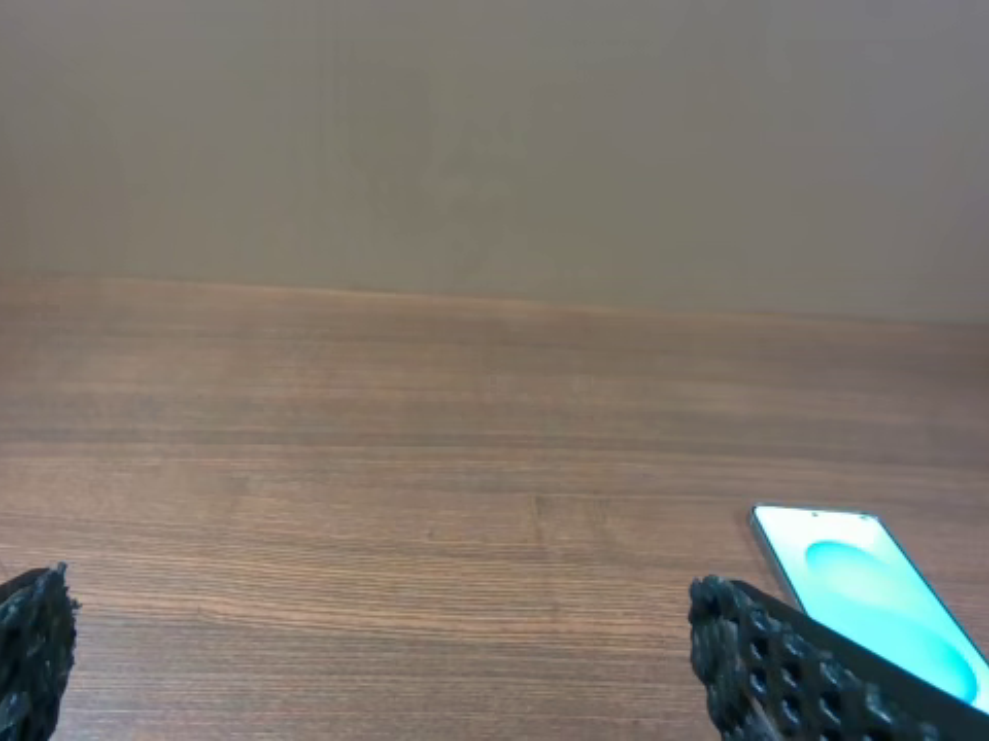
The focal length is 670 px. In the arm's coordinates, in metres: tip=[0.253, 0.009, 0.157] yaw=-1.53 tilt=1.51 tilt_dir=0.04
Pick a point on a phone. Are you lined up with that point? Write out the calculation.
Phone: at (851, 577)
Where the gripper would land if it went straight down: below the image
Error right in the image: about 0.235 m
Error up in the image: about 0.171 m
Image right, in the arm's axes = (cos(yaw), sin(yaw)) = (cos(-1.53), sin(-1.53)) = (0.041, -0.999)
Image up, in the arm's axes = (-sin(yaw), cos(yaw)) = (0.999, 0.041)
Move = error right * image right + error up * image up = 0.235 * (0.041, -0.999) + 0.171 * (0.999, 0.041) = (0.180, -0.228) m
New position = tip + move = (0.253, 0.009) + (0.180, -0.228) = (0.433, -0.219) m
Length of the move = sqrt(0.180^2 + (-0.228)^2) = 0.290 m
Lined up (within 0.02 m)? 0.290 >= 0.02, so no
